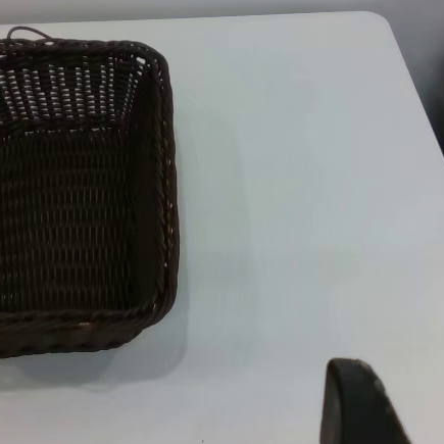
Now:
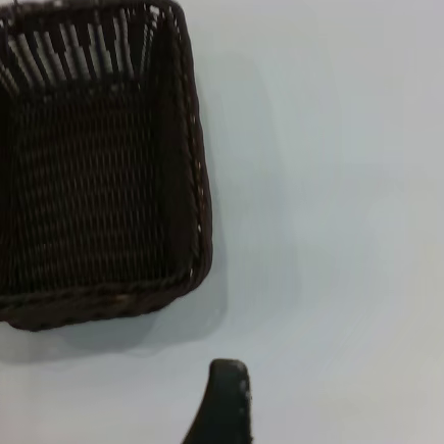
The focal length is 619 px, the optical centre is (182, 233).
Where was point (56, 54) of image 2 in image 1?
[42, 92]
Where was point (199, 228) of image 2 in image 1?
[166, 264]
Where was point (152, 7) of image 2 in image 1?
[139, 58]
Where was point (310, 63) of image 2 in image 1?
[283, 126]
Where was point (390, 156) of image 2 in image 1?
[352, 218]
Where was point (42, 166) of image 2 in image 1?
[16, 197]
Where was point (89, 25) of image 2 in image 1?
[77, 67]
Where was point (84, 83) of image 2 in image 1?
[66, 122]
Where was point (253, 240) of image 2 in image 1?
[217, 285]
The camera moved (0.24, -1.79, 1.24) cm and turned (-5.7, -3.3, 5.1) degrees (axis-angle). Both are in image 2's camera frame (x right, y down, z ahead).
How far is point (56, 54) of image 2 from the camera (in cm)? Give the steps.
Same point in image 1: (42, 92)
Lens distortion: small
Corrected for the turn = (42, 92) rotated by (5.7, 3.3, -5.1) degrees = (61, 39)
Disparity in y = 39 − 54 = -15 px
Pixels from centre = 39 − 233 = -194 px
Depth = (focal length × move down − pixels from centre × move ahead) ÷ disparity = (619 × (-1.79) − (-194) × 1.24) ÷ (-15) = (-1108.01 − (-240.56)) ÷ (-15) = -867.45 ÷ (-15) = 57.8 cm
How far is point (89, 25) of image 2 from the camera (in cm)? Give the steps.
Same point in image 1: (77, 67)
Lens distortion: small
Corrected for the turn = (77, 67) rotated by (5.7, 3.3, -5.1) degrees = (93, 10)
Disparity in y = 10 − 25 = -15 px
Pixels from centre = 10 − 233 = -223 px
Depth = (focal length × move down − pixels from centre × move ahead) ÷ disparity = (619 × (-1.79) − (-223) × 1.24) ÷ (-15) = (-1108.01 − (-276.52)) ÷ (-15) = -831.49 ÷ (-15) = 55.4 cm
